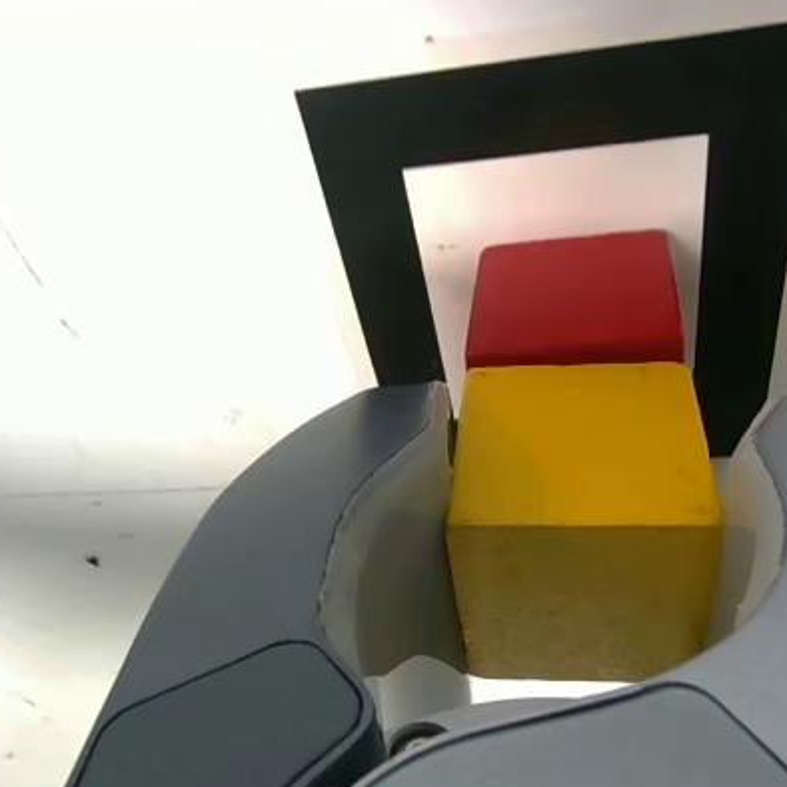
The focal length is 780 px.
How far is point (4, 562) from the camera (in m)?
0.28
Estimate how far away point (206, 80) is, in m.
0.15
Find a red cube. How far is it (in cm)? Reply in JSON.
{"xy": [566, 302], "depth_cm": 15.0}
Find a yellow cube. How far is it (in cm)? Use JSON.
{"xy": [584, 528], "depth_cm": 10.8}
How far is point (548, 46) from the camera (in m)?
0.14
